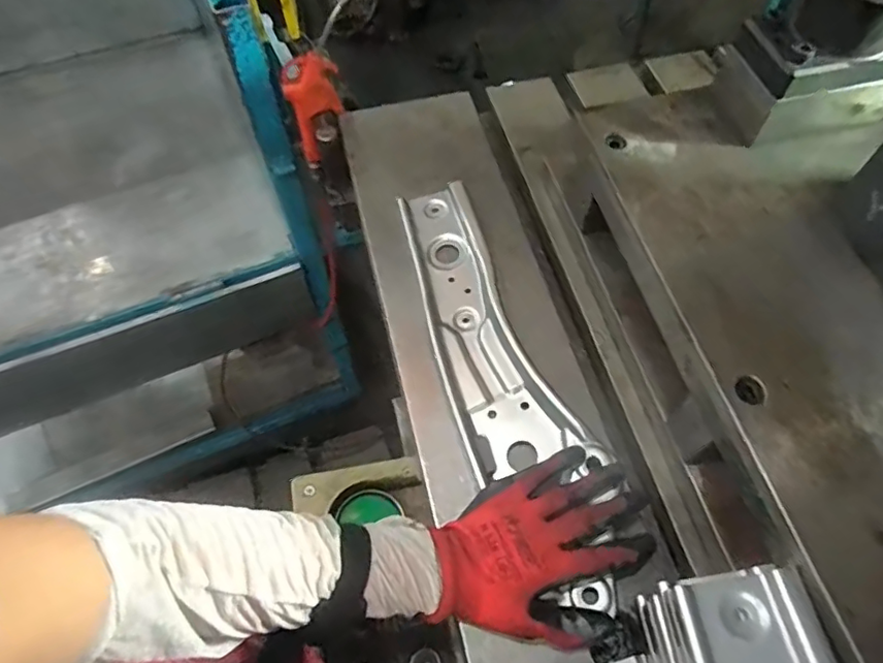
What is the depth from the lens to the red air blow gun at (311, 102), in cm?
70.3
